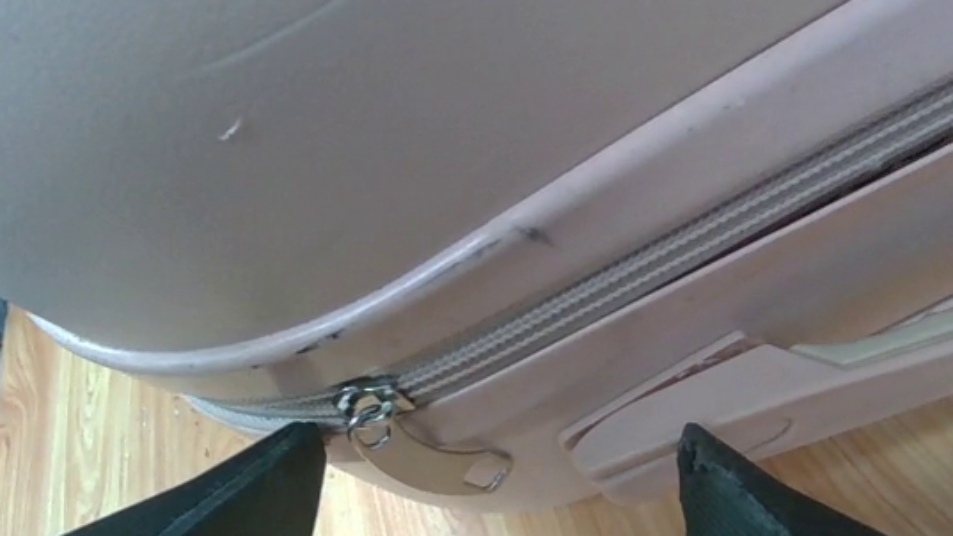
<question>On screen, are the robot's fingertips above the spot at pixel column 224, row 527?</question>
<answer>Yes.</answer>
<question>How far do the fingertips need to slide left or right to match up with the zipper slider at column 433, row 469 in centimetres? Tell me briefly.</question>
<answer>Approximately 1.2 centimeters left.</answer>
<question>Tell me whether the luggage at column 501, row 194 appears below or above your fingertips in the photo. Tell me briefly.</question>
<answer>The luggage at column 501, row 194 appears above the fingertips in the photo.</answer>
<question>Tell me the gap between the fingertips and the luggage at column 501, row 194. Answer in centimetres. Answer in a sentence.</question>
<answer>I estimate 5.7 centimeters.</answer>
